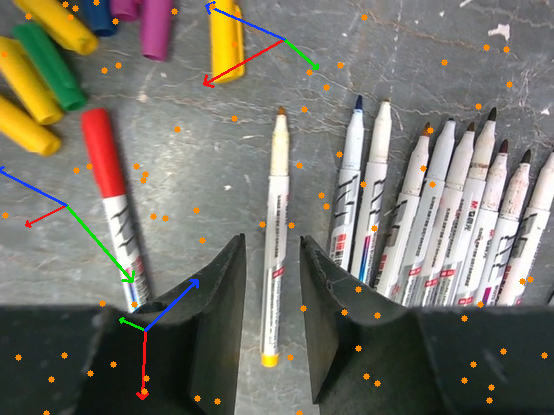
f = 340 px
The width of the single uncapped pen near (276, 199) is 1 cm.
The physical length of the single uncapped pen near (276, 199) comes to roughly 13 cm.
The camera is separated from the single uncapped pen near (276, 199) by 16 cm.
